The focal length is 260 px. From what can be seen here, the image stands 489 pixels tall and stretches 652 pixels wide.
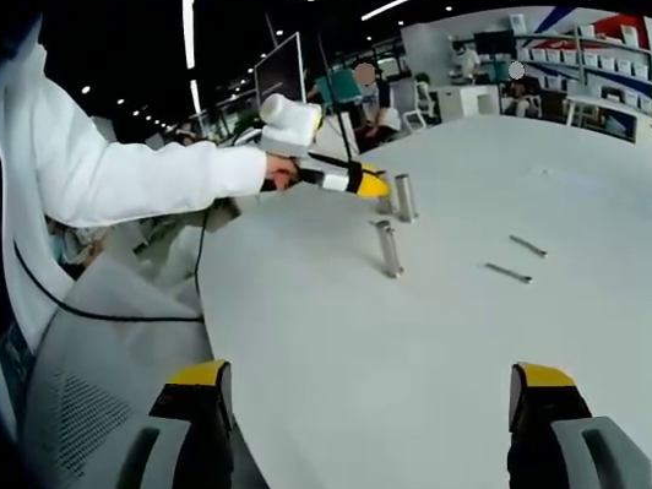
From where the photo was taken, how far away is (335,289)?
0.919 feet

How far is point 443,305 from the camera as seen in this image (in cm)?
21.3

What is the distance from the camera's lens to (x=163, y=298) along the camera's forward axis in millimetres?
292

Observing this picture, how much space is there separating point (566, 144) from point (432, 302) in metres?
0.661

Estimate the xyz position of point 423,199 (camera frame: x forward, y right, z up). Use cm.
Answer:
(38.7, 15.2, 7.3)

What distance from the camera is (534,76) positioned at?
2.826 m

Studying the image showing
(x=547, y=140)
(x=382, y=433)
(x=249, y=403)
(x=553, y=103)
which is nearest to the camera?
(x=382, y=433)

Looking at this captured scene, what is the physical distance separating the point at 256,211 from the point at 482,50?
167.55 inches

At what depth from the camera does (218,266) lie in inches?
16.57

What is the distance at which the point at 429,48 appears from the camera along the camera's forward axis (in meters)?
3.903

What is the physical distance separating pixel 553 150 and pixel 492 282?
0.507m

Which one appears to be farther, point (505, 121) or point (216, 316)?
point (505, 121)

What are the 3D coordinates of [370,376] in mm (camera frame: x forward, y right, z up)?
(182, 33, -103)

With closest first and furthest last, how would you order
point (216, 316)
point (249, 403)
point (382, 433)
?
point (382, 433), point (249, 403), point (216, 316)

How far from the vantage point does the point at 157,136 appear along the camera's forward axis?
381.2 cm

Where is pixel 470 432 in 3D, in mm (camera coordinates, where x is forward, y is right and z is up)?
(116, 89, -122)

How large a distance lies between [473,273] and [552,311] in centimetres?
9.1

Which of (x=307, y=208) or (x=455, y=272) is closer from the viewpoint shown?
(x=455, y=272)

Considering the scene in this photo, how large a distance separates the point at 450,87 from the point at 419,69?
2.223 m

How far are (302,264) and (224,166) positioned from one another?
161 mm

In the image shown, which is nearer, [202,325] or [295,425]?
[295,425]

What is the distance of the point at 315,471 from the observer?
0.128m

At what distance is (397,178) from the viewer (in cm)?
31.8
